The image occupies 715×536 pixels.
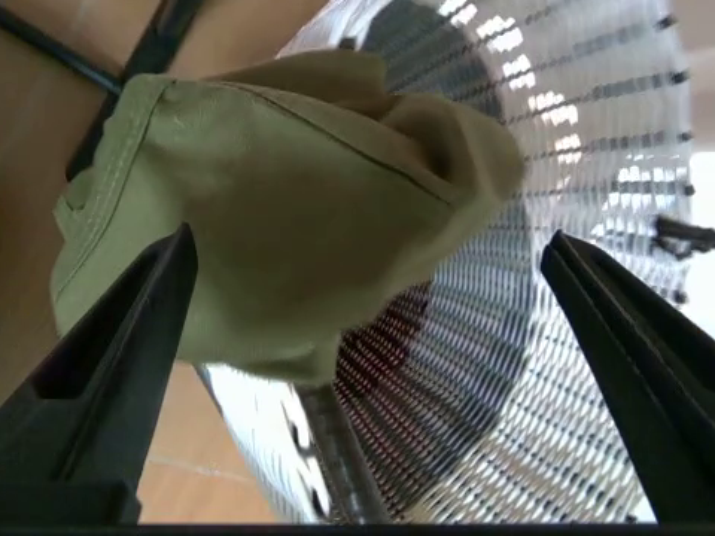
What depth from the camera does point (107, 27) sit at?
0.47 metres

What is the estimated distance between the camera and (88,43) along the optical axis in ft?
1.52

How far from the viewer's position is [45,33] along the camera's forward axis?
17.55 inches

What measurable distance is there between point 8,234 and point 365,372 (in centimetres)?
43.9

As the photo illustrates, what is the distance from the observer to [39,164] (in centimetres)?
47.0

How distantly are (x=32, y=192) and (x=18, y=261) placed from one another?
0.07 metres

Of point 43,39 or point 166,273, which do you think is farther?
point 43,39

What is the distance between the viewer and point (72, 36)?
1.495 ft

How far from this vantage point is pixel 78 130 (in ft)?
1.57

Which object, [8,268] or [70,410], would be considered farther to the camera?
[8,268]

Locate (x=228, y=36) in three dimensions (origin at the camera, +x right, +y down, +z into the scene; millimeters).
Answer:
(-142, -257, 524)

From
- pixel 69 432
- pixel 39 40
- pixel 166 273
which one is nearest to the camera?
pixel 69 432

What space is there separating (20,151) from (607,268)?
52.8 centimetres

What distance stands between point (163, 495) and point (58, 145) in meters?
0.48

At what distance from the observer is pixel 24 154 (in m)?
0.46

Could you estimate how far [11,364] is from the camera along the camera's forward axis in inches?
19.79

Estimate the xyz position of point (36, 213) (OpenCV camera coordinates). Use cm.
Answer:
(-33.2, -5.6, 47.9)

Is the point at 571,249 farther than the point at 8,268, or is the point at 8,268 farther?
the point at 8,268

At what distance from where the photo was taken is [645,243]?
333mm

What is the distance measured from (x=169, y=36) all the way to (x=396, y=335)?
439mm

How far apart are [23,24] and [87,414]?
1.628 feet

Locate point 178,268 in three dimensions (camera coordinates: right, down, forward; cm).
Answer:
(-6.2, 0.0, 16.4)

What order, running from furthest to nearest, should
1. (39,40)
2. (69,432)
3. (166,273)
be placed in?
(39,40) → (166,273) → (69,432)
